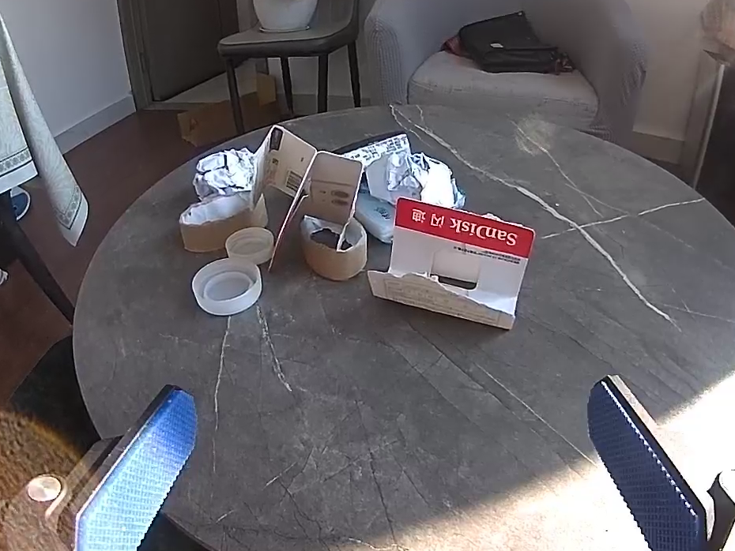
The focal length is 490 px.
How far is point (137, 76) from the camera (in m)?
2.200
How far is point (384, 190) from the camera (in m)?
0.295
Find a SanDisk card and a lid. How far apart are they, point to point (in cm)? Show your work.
SanDisk card: at (455, 259), depth: about 26.3 cm
Lid: at (226, 285), depth: about 27.0 cm
Gap in the image plane: about 13.1 cm
Depth gap = 27.0 - 26.3 = 0.7 cm
Distance = sqrt(gap in the image plane^2 + depth gap^2) = sqrt(13.1^2 + 0.7^2) = 13.1 cm
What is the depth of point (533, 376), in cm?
21.6
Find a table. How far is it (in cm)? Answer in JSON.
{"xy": [431, 422], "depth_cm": 19.7}
